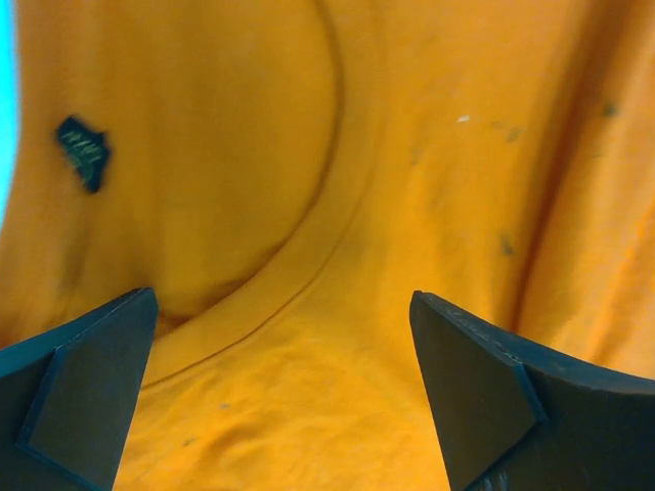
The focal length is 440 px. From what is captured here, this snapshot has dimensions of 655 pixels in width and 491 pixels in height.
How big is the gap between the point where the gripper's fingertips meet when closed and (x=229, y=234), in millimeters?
28

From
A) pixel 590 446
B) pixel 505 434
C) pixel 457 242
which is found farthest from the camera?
pixel 457 242

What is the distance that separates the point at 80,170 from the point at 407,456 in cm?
20.4

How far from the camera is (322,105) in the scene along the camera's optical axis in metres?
0.144

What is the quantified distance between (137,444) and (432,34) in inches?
7.29

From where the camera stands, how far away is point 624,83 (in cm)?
18.6

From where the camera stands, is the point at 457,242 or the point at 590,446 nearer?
the point at 590,446

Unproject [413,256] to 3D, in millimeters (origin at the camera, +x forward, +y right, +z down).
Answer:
(182, 34, 4)

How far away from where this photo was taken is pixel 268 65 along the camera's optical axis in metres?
0.133

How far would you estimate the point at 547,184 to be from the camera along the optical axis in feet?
0.634

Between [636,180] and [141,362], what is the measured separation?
223mm

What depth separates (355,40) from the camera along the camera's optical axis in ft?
0.460

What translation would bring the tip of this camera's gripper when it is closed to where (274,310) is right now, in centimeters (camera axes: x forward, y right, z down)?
(1.9, -0.4, 0.6)

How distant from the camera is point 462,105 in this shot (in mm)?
164

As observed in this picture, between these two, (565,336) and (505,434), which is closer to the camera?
(505,434)

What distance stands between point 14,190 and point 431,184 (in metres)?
0.140

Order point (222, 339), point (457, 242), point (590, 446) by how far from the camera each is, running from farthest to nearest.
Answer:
point (457, 242) → point (222, 339) → point (590, 446)

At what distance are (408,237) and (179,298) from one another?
90 millimetres

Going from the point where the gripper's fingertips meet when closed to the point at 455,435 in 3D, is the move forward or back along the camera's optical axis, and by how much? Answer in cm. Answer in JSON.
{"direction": "back", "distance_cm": 3.5}

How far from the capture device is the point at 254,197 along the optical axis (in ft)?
0.482

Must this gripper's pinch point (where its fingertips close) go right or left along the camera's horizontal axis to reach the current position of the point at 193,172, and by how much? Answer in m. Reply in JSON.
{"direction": "left", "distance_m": 0.026}

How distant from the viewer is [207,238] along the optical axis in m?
0.146

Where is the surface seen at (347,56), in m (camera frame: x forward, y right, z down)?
(0.141, 0.006, -0.060)

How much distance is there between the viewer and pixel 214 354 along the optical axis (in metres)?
0.164

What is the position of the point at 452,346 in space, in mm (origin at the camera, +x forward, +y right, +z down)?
(116, 32, 26)

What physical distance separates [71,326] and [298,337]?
9.1 cm

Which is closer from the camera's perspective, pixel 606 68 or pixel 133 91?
pixel 133 91
